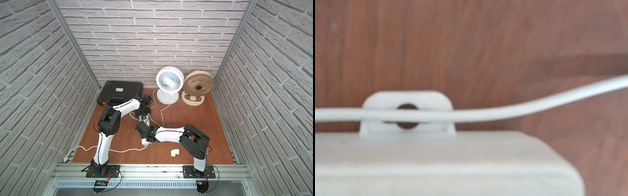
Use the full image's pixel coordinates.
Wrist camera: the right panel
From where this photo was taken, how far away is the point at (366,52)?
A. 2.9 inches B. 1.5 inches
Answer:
A. 2.9 inches
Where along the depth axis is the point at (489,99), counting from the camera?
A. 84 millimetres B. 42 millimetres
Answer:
A. 84 millimetres
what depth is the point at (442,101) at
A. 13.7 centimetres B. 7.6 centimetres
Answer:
B. 7.6 centimetres
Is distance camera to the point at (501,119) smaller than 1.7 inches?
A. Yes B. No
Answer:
B. No
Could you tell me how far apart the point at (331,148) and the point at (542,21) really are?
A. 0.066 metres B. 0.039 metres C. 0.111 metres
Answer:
A. 0.066 metres
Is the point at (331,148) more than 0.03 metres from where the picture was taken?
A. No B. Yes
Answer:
B. Yes
